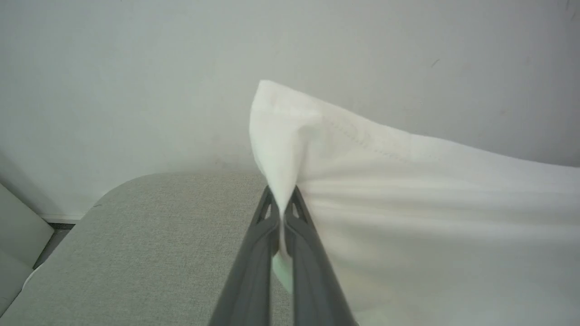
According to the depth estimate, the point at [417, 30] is 299 mm from the camera.
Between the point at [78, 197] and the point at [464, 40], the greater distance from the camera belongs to the point at [78, 197].
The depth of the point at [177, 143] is 444 mm.
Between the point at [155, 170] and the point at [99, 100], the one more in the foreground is the point at [99, 100].
